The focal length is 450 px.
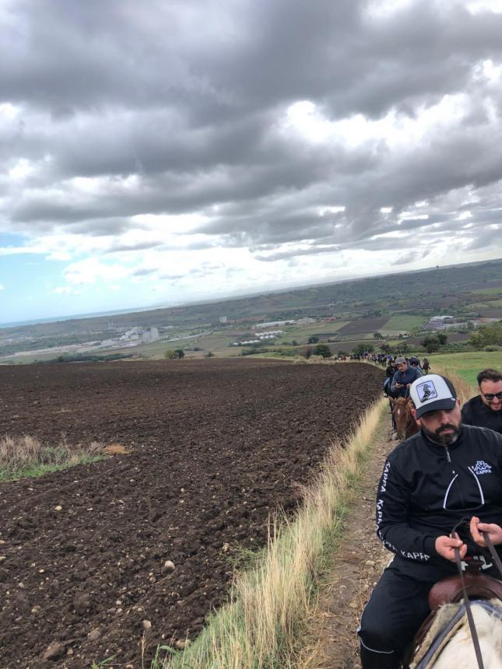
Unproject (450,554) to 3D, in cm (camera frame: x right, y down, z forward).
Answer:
(111, 123, 249)

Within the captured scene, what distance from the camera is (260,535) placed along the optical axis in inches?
235

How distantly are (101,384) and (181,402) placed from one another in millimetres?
9480

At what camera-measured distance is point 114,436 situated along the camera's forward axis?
12.9m

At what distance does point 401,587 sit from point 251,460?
6.99 metres

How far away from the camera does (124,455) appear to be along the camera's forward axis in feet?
34.4

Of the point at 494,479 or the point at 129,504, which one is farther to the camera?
the point at 129,504

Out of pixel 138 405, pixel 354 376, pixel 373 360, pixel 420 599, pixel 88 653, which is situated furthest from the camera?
pixel 373 360

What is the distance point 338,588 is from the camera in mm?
4262

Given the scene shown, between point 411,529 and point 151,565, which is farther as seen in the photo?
point 151,565

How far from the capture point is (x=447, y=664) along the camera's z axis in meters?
2.05

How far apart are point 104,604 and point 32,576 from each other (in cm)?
112

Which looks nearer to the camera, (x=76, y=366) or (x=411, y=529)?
(x=411, y=529)

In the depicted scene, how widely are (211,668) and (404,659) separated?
1268 mm

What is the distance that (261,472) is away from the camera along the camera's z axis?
8.66m

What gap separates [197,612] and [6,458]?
24.4ft

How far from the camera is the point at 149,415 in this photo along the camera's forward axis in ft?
54.0

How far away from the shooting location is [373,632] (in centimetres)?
261

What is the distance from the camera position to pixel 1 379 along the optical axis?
31078 mm

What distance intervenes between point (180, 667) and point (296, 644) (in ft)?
2.83

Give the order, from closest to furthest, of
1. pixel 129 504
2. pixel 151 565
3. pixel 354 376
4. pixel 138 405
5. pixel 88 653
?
1. pixel 88 653
2. pixel 151 565
3. pixel 129 504
4. pixel 138 405
5. pixel 354 376

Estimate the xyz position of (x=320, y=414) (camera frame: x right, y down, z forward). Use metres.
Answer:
(2.37, 2.73, 15.25)

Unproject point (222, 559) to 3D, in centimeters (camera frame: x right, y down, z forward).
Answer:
(-35, 271, 536)
